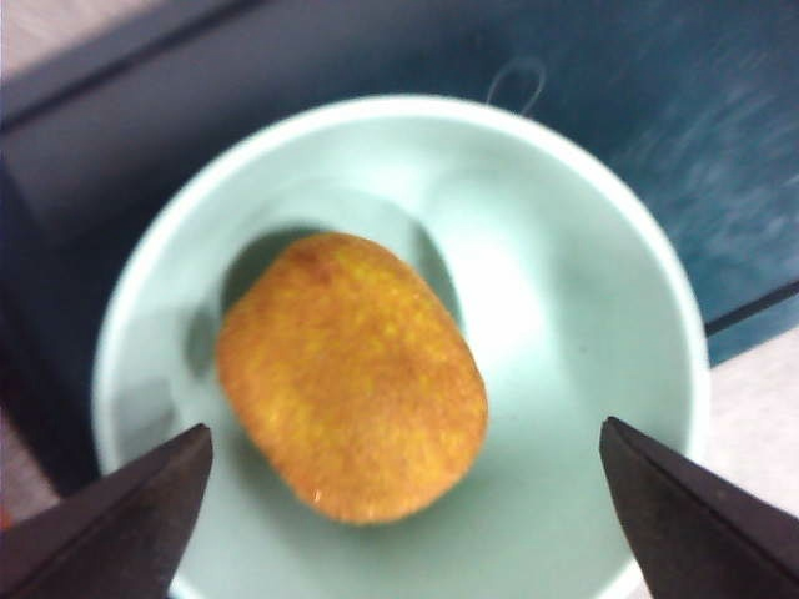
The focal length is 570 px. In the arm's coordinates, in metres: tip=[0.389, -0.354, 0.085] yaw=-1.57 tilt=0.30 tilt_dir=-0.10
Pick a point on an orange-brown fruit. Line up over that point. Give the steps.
Orange-brown fruit: pixel (351, 374)
Spot straight below the gripper: (412, 430)
Gap right in the picture ≈ -0.014 m
Gap up in the picture ≈ 0.013 m
Picture right, in the arm's axes = (cos(yaw), sin(yaw)) = (cos(-1.57), sin(-1.57)) = (0.001, -1.000)
Picture up, in the arm's axes = (-sin(yaw), cos(yaw)) = (1.000, 0.001)
Move = gap right × picture right + gap up × picture up = -0.014 × (0.001, -1.000) + 0.013 × (1.000, 0.001) = (0.013, 0.014) m
Goal = tip + move = (0.389, -0.354) + (0.013, 0.014) = (0.402, -0.340) m
Distance to move = √(0.013² + 0.014²) = 0.019 m
Lined up already (within 0.02 m)? 0.019 < 0.02, so yes
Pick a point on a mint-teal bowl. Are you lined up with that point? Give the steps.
Mint-teal bowl: pixel (587, 311)
Spot straight below the gripper: (412, 430)
Gap right in the picture ≈ 0.050 m
Gap up in the picture ≈ 0.024 m
Picture right, in the arm's axes = (cos(yaw), sin(yaw)) = (cos(-1.57), sin(-1.57)) = (0.001, -1.000)
Picture up, in the arm's axes = (-sin(yaw), cos(yaw)) = (1.000, 0.001)
Move = gap right × picture right + gap up × picture up = 0.050 × (0.001, -1.000) + 0.024 × (1.000, 0.001) = (0.024, -0.050) m
Goal = tip + move = (0.389, -0.354) + (0.024, -0.050) = (0.413, -0.404) m
Distance to move = √(0.024² + (-0.050)²) = 0.055 m
Lined up (within 0.02 m)? 0.055 ≥ 0.02, so no
